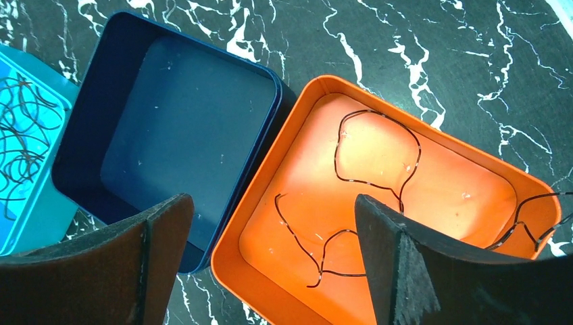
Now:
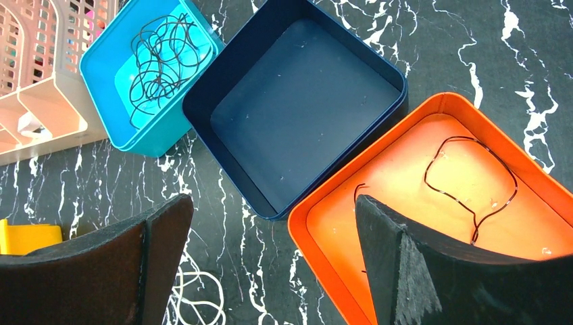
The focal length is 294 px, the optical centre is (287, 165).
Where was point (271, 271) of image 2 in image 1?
[225, 317]
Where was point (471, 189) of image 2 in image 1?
[382, 160]
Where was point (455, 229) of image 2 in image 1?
hidden
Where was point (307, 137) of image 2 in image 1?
[209, 163]
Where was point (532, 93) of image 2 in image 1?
[403, 47]
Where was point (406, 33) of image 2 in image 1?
[268, 21]
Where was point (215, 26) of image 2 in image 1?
[67, 74]
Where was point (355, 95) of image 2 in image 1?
[241, 103]
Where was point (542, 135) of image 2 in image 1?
[425, 85]
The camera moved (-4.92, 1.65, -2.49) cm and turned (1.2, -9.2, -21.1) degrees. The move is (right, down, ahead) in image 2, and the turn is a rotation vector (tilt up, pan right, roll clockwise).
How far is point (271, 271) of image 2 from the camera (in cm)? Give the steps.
Match in image 1: (225, 317)
Lens distortion: small
Corrected for the turn = (225, 317) rotated by (-1.2, 9.2, 21.1) degrees = (222, 296)
Shift in x = 222 - 271 = -49 px
Pixels from centre = 222 - 287 = -65 px
Depth = (focal length × move right - pixels from centre × move ahead) / shift = (294 × (-4.92) - (-65) × (-2.49)) / (-49) = (-1446.48 - 161.85) / (-49) = -1608.33 / (-49) = 32.8 cm
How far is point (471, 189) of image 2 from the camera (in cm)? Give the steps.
Match in image 1: (382, 160)
Lens distortion: small
Corrected for the turn = (382, 160) rotated by (-1.2, 9.2, 21.1) degrees = (430, 212)
Shift in x = 430 - 471 = -41 px
Pixels from centre = 430 - 287 = 143 px
Depth = (focal length × move right - pixels from centre × move ahead) / shift = (294 × (-4.92) - 143 × (-2.49)) / (-41) = (-1446.48 - (-356.07)) / (-41) = -1090.41 / (-41) = 26.6 cm
